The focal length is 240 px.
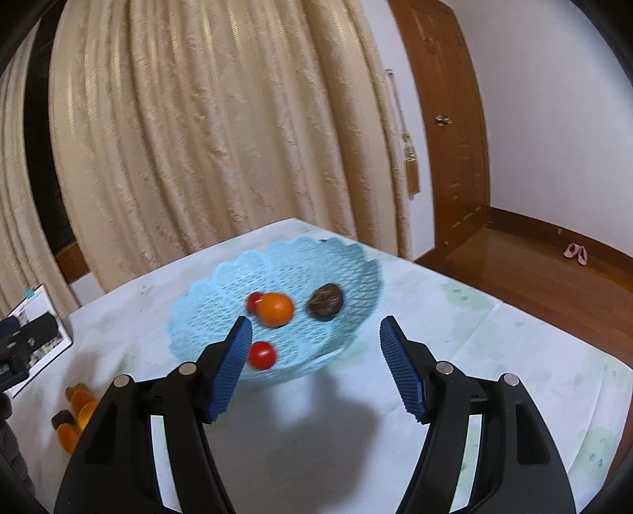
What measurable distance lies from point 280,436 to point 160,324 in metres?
0.27

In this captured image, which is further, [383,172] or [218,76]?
[383,172]

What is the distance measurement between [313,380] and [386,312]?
0.10 metres

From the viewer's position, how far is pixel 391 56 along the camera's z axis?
887 mm

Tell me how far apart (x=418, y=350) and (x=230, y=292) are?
25.1 centimetres

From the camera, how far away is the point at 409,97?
1.01m

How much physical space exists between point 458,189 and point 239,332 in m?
1.80

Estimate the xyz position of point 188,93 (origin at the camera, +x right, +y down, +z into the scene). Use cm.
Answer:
(-37.0, -49.1, 52.2)

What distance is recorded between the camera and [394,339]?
0.310ft

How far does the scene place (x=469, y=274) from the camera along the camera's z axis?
1.38 metres

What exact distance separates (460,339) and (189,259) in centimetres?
49.7

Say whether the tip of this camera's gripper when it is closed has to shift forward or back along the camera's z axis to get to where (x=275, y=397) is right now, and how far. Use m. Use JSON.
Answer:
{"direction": "forward", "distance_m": 0.044}

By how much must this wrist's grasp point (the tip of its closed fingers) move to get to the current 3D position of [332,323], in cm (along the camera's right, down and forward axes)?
(1.7, 2.7, 10.7)

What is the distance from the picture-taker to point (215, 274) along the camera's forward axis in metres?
0.29

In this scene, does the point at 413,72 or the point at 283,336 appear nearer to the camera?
the point at 283,336

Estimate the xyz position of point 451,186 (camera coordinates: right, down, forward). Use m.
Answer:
(0.924, -0.493, 1.397)

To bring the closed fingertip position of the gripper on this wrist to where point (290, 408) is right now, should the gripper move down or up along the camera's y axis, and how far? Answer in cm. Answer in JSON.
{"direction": "down", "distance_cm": 7.8}

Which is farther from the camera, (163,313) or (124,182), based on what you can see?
(124,182)

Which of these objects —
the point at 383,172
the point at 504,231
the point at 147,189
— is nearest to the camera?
the point at 147,189

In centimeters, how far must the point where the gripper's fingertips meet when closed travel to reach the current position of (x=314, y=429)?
8.5

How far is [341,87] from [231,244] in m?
0.68

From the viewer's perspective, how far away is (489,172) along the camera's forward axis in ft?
5.54

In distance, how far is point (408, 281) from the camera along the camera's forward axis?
0.27m

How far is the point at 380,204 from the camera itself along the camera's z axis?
89.4 cm

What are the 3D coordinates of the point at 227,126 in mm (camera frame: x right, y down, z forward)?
(-273, -421, 655)

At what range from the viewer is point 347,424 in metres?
0.14

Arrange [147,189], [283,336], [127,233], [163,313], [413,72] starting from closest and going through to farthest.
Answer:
[283,336] → [163,313] → [127,233] → [147,189] → [413,72]
